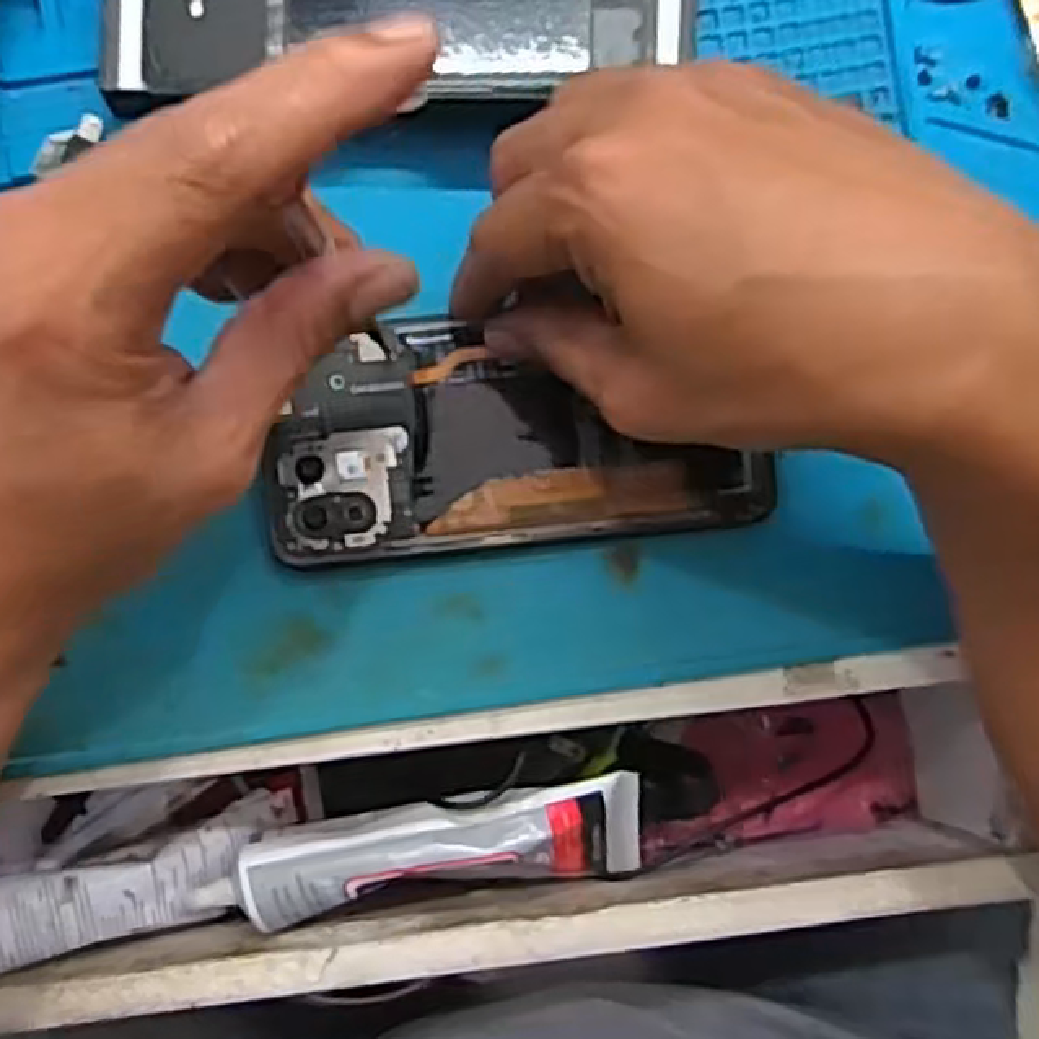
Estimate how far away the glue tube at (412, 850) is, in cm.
39.6
